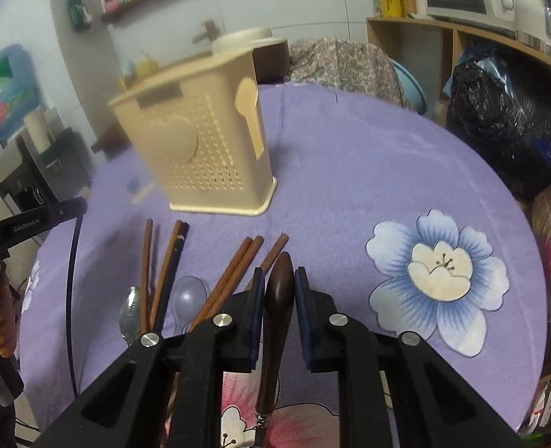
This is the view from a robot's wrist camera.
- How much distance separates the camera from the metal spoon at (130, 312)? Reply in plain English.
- 18.6 centimeters or so.
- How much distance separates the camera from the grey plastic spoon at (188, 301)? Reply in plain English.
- 17.8 centimeters or so.
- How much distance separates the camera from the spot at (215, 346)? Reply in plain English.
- 6.5 centimeters or so.
